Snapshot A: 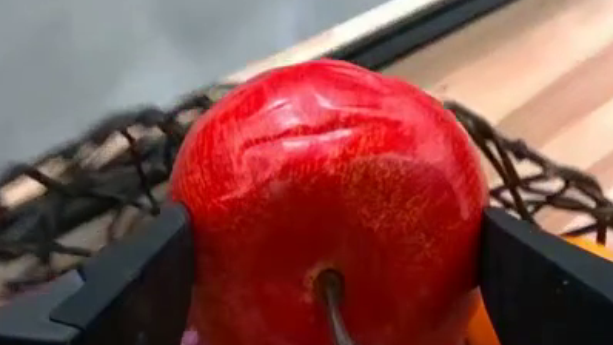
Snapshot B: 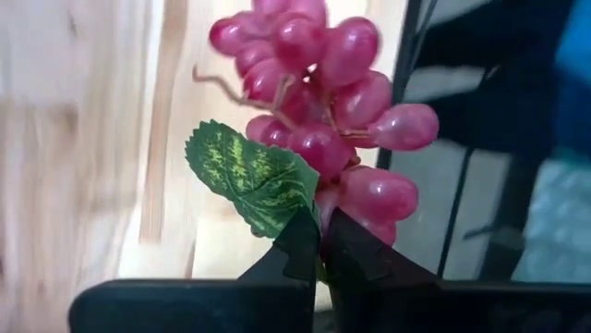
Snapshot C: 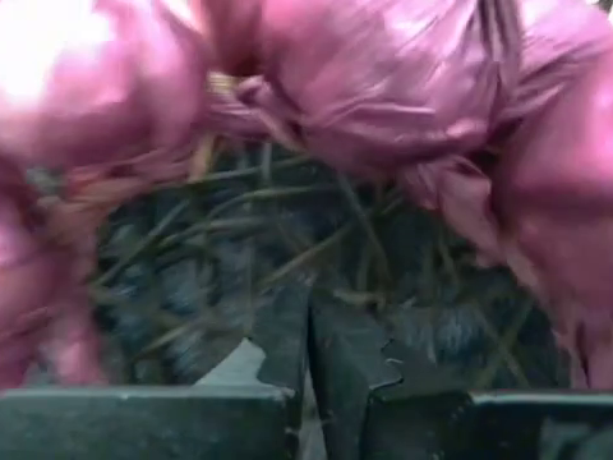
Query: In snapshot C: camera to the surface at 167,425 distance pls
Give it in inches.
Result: 1.3
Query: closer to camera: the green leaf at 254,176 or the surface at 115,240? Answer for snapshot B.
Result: green leaf at 254,176
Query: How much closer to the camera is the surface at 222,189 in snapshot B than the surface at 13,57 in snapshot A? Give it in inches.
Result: 45.9
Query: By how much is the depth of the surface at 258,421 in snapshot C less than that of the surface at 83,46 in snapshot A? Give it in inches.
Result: 50.7
